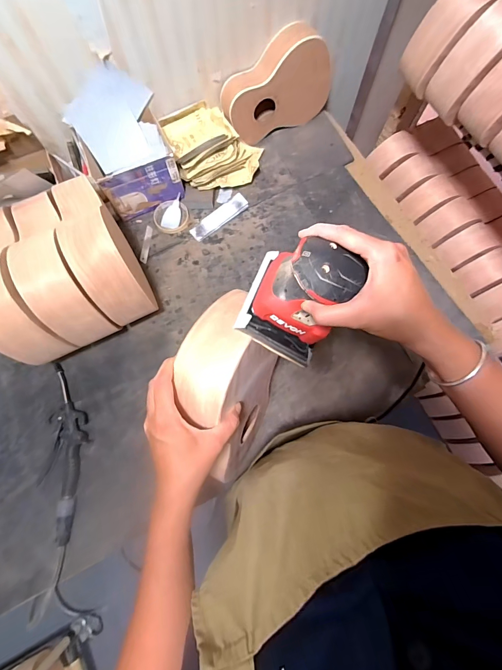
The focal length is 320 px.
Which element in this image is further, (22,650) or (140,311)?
(22,650)

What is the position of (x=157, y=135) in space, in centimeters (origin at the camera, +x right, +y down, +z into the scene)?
(-21.2, -45.7, 70.0)

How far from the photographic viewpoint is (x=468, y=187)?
817mm

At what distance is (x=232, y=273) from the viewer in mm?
724

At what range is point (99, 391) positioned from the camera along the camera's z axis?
662 mm

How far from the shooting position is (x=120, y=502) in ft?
2.112

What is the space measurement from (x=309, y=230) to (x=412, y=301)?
0.405 feet

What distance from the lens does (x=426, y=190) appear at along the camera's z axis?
0.761 m

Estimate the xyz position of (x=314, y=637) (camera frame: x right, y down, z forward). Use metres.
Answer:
(0.036, 0.170, 0.198)

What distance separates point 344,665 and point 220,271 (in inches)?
25.32

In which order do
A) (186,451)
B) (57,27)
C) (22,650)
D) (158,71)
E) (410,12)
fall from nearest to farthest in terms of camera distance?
(186,451)
(57,27)
(158,71)
(410,12)
(22,650)

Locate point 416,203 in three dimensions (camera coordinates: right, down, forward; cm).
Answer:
(40.7, -32.7, 76.5)

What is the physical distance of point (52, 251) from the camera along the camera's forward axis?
1.621 feet

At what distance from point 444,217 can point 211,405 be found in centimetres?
74.3

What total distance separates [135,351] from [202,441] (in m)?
0.370

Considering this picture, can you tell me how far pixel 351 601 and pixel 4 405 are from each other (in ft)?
2.374

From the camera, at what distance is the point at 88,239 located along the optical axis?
1.633 feet

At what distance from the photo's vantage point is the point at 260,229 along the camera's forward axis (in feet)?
2.456

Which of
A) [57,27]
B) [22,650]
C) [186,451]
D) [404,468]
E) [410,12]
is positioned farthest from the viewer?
[22,650]

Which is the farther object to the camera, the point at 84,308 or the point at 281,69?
the point at 281,69

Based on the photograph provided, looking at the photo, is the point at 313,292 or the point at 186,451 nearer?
the point at 313,292

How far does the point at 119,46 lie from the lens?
0.552 meters

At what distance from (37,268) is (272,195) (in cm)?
53.4
